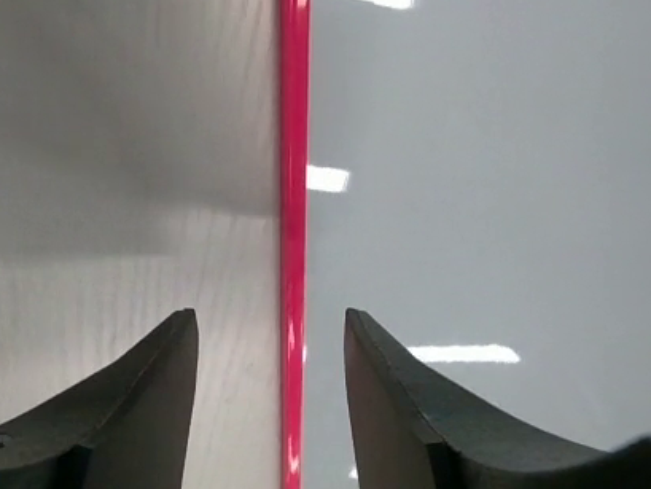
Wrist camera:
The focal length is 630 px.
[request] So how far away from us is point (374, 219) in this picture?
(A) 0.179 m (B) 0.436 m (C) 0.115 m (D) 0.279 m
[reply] (A) 0.179 m
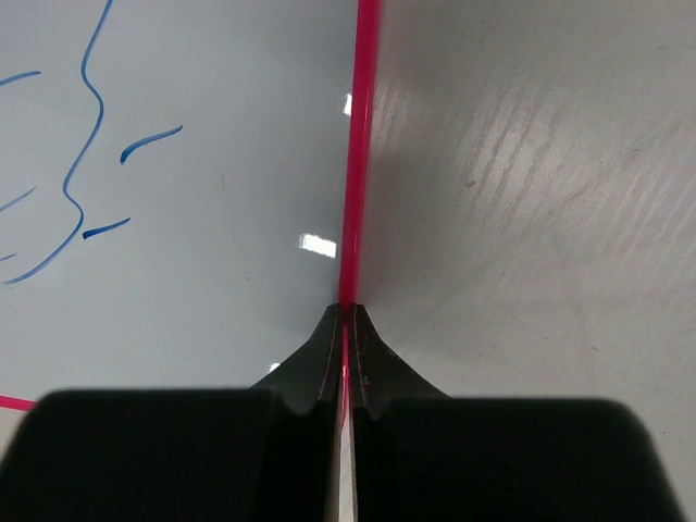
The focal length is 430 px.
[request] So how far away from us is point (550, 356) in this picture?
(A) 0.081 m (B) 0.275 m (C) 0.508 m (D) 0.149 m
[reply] (D) 0.149 m
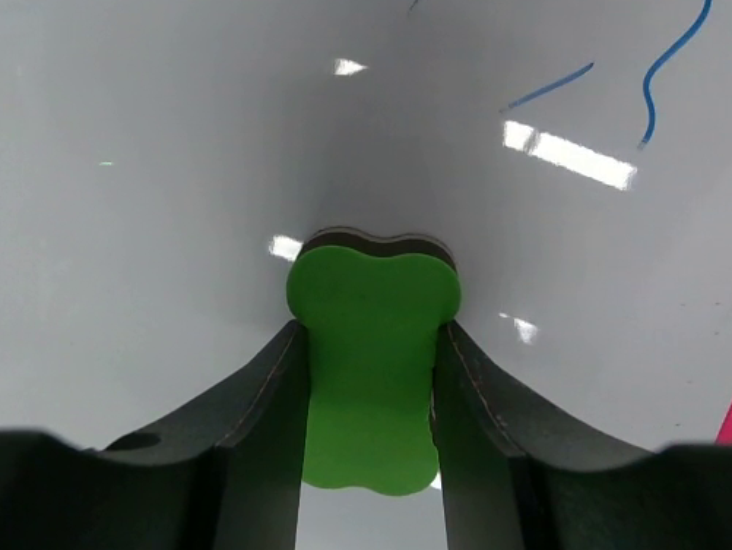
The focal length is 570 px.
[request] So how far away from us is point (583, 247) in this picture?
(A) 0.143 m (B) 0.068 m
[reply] (A) 0.143 m
